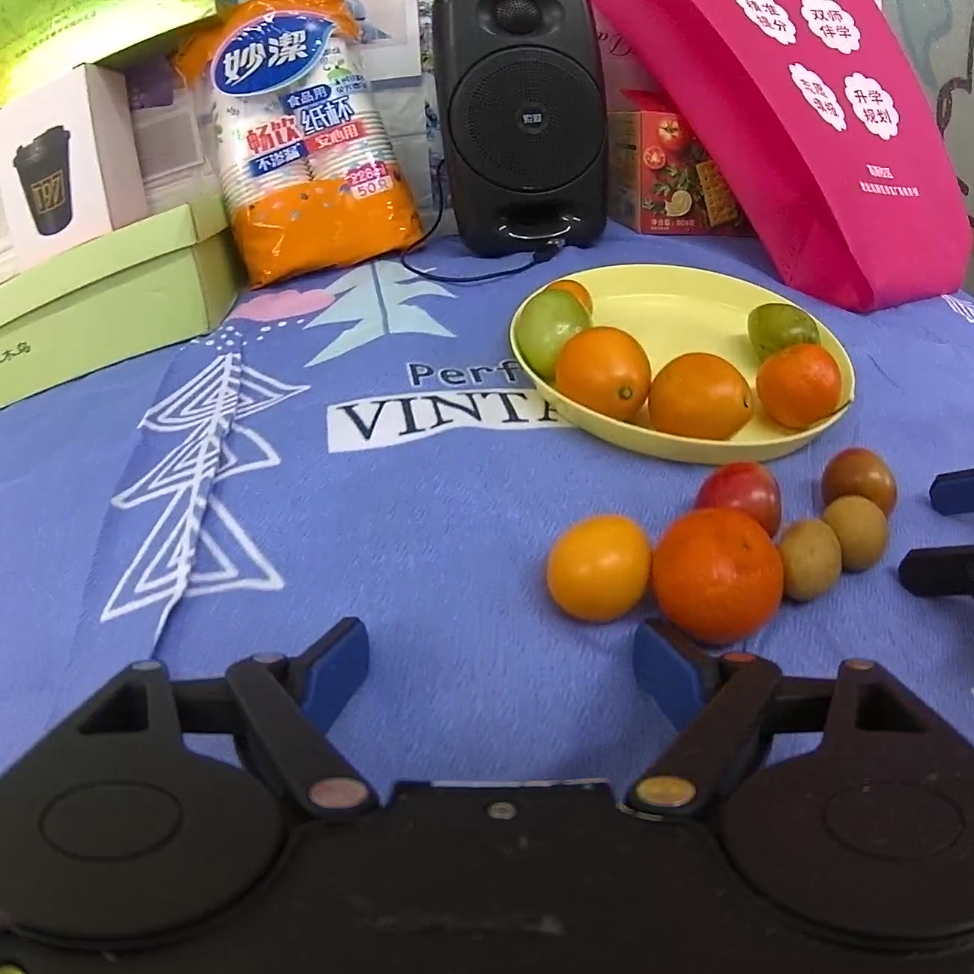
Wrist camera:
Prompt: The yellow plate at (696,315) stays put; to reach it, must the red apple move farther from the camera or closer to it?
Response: farther

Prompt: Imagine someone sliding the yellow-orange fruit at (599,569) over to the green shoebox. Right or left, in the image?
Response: left

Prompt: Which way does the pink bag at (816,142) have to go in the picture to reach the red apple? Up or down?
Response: down

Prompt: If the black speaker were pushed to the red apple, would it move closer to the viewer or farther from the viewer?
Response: closer

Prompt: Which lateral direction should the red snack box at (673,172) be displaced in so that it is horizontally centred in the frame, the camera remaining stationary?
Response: left

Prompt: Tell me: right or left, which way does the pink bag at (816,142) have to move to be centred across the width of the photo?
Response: left

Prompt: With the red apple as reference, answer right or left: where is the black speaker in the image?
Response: left

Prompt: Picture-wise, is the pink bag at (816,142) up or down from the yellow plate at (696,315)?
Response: up

